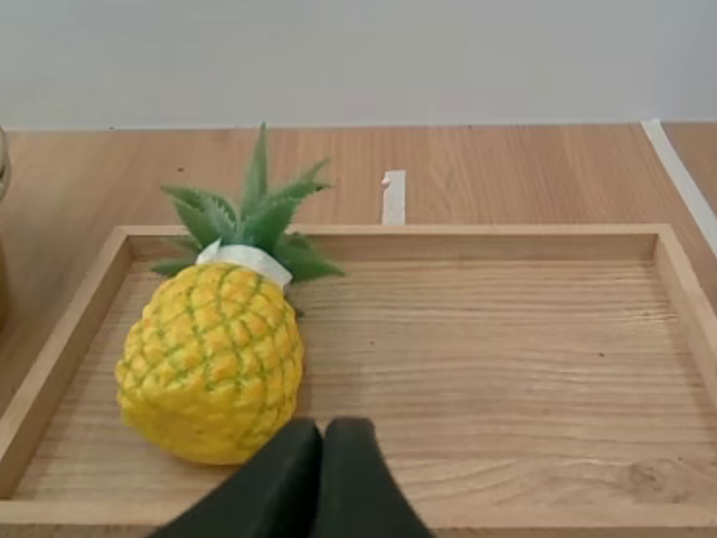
Query: Please tell me the depth of the pineapple located at (x=216, y=359) as seen from the camera. [m] Round it.
Result: 0.23 m
Query: Which has more distance from the camera: the tray located at (x=561, y=359) or the spot at pixel (x=172, y=22)?
Result: the spot at pixel (x=172, y=22)
Query: Tell me how far into the scene the spot at pixel (x=407, y=51) sits, measured from the camera. [m] Round it.
Result: 0.45 m
Query: Which is farther away in this picture, the spot at pixel (x=619, y=164) or the spot at pixel (x=617, y=228)?
Result: the spot at pixel (x=619, y=164)
Query: In terms of distance to the camera, which is greater: the spot at pixel (x=91, y=12) or the spot at pixel (x=345, y=402)?
Result: the spot at pixel (x=91, y=12)
Query: Report the depth value at the spot at pixel (x=93, y=80). [m] Round it.
Result: 0.48 m
Query: Checking: how far is the tray located at (x=561, y=359) from the spot at pixel (x=172, y=22) in m? Round it.
Result: 0.31 m
